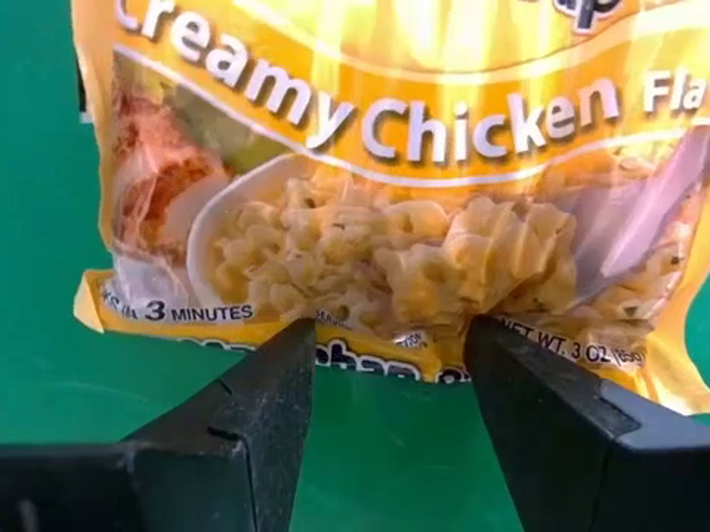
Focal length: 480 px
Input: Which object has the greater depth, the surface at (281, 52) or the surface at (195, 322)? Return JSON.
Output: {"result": "surface at (195, 322)"}
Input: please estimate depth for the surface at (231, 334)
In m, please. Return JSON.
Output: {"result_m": 0.098}
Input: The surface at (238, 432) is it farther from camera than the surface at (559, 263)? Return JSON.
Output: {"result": false}
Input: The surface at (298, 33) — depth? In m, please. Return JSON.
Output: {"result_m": 0.075}
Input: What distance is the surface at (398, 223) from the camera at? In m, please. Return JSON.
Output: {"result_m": 0.084}
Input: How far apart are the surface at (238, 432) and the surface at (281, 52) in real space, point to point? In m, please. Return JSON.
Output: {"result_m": 0.057}
